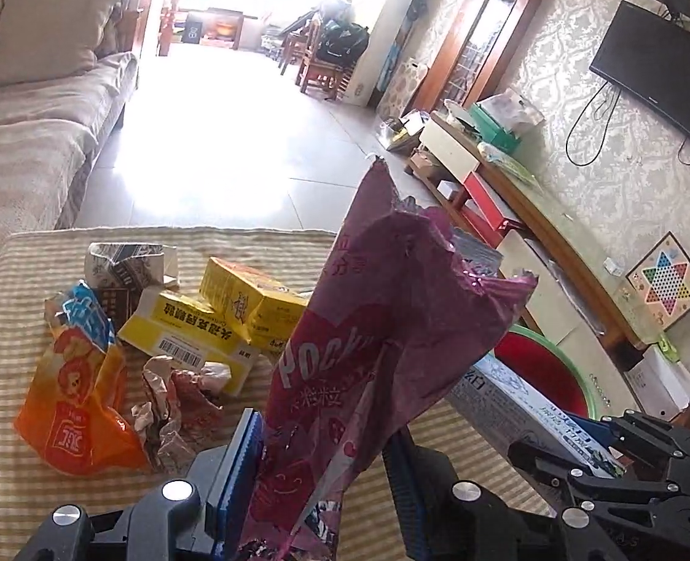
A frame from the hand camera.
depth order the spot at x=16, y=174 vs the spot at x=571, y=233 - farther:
spot at x=571, y=233
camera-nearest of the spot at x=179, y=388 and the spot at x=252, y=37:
spot at x=179, y=388
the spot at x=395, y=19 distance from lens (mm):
2499
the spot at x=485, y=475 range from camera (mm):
320
